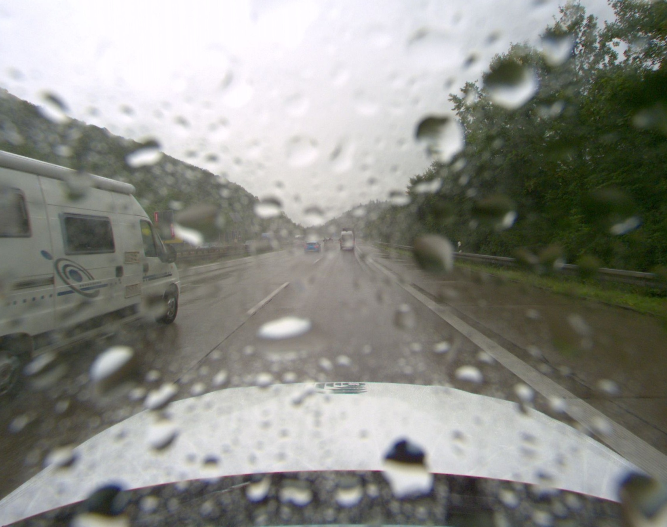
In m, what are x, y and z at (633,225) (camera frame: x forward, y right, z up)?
(13.66, 10.64, 1.37)

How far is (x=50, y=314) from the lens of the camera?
4.20m

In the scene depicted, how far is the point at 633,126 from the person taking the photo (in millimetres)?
12780

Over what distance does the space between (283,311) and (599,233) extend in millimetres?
12843

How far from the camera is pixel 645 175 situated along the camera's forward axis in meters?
13.0

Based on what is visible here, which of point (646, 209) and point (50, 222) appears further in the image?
point (646, 209)

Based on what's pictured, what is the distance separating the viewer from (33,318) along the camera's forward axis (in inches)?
157

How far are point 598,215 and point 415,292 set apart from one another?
9.28 m

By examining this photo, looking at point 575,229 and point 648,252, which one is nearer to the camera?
point 648,252

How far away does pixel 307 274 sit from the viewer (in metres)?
16.5

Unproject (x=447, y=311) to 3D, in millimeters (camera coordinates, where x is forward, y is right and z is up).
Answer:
(7870, 2304, -926)

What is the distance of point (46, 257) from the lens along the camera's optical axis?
4128 mm

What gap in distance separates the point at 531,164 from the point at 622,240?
8104 millimetres

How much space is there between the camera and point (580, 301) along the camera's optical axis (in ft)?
30.3

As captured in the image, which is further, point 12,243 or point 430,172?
point 430,172

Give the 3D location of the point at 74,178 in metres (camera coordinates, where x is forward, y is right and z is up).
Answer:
(4.79, -3.31, 1.07)

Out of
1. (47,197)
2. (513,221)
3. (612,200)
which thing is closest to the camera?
(47,197)

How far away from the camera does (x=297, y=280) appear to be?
13.8 metres

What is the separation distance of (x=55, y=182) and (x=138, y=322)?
2.45m

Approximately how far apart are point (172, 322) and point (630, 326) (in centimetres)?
770

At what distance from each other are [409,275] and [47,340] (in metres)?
12.5

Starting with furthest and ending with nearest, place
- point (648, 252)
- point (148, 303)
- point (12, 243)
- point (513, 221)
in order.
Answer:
1. point (513, 221)
2. point (648, 252)
3. point (148, 303)
4. point (12, 243)

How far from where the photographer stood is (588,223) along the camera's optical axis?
1581 cm
